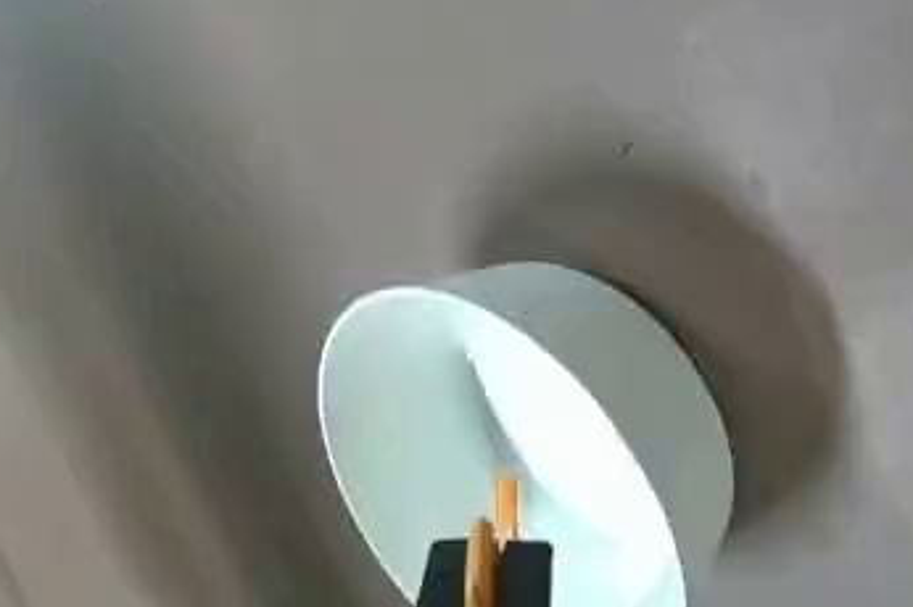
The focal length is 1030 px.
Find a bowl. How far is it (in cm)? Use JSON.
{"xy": [521, 439], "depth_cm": 30.0}
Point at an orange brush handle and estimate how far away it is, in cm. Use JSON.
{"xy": [484, 558], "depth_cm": 14.0}
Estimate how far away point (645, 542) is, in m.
0.266
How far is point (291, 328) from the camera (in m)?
0.363
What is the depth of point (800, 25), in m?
0.202
